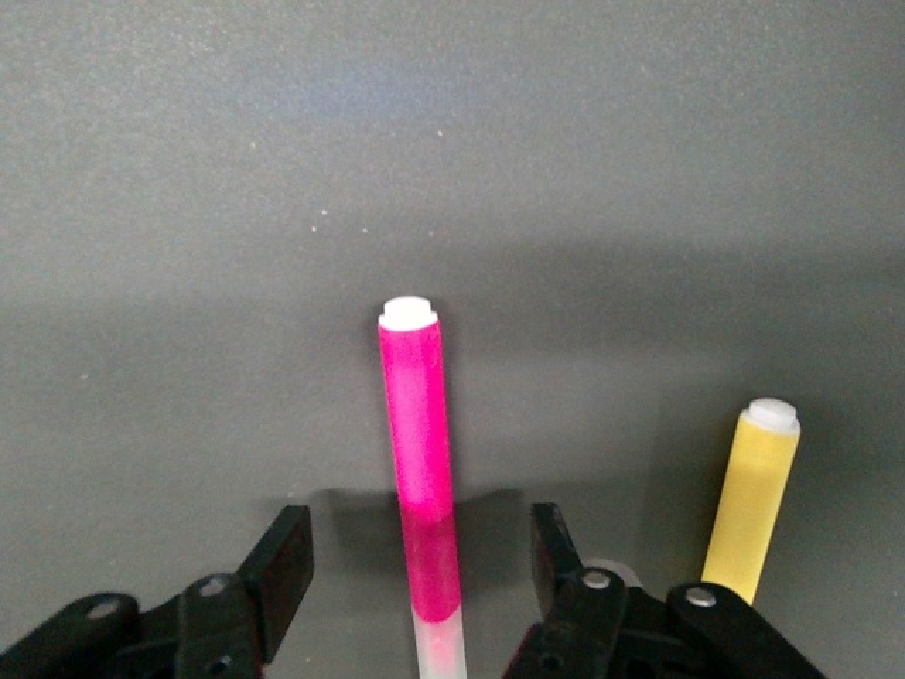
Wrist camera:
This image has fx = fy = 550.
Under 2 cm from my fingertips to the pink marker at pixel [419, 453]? No.
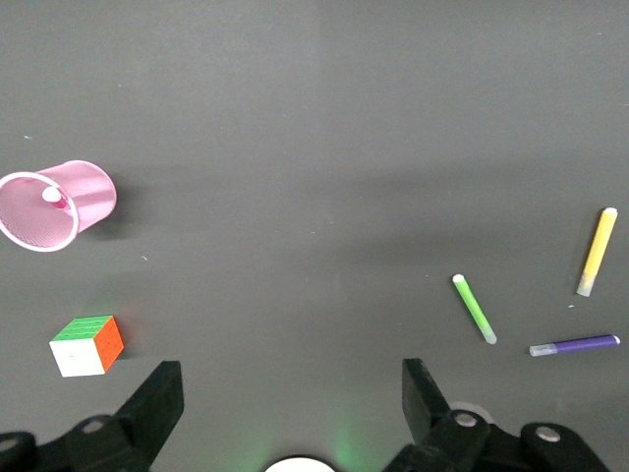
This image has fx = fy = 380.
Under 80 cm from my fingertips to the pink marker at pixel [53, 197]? Yes.
